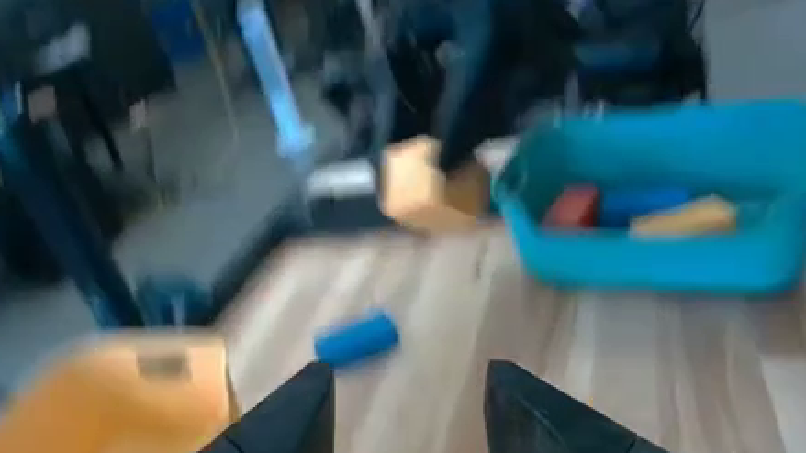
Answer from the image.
Counting pixel columns from the left edge, does the small orange block @ (702, 217) come before the middle column? Answer in JSON.

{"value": "no"}

Suppose the picture were reflected as in a mirror. Where would the gripper sit relative to the red block @ (571, 211), right or left? Answer in JSON.

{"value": "right"}

Would a hand coming straight in from the left edge of the frame pass the small orange block @ (702, 217)'s horizontal position before reaching the red block @ (571, 211)'s? Answer in JSON.

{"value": "no"}

